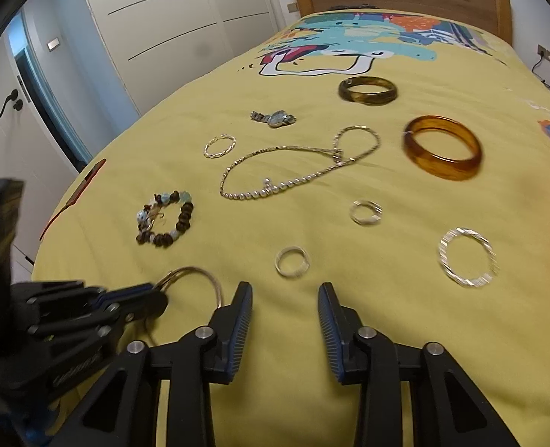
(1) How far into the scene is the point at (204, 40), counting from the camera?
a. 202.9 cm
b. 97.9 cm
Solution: b
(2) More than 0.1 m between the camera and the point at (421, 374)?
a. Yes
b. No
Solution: b
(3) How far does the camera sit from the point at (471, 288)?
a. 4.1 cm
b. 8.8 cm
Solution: b
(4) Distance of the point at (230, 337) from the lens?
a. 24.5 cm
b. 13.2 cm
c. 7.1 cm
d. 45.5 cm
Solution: c
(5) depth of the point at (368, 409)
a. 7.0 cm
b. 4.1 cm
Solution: b
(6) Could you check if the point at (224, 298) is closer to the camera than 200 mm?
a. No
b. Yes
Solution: b
